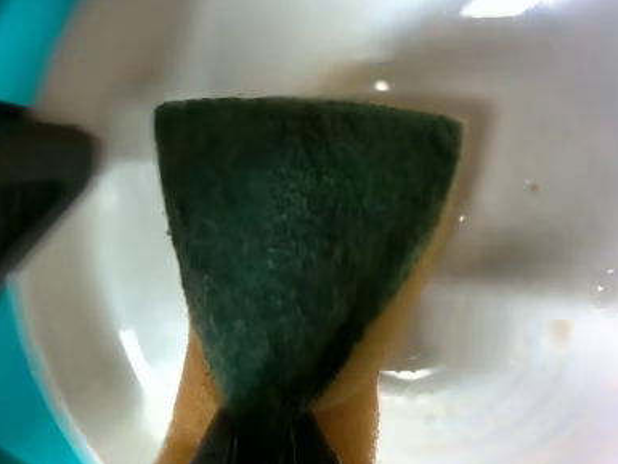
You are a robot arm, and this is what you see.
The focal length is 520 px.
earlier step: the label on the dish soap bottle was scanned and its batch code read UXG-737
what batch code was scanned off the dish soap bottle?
UXG-737

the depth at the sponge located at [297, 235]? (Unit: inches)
3.2

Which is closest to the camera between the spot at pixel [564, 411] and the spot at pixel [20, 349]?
spot at pixel [564, 411]

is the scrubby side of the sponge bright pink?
no, it's dark green

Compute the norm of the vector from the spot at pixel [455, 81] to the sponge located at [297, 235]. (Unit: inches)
2.4

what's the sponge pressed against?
a wet, shiny white dish

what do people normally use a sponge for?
washing dishes and wiping surfaces

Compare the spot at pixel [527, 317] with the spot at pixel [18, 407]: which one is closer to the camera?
spot at pixel [527, 317]

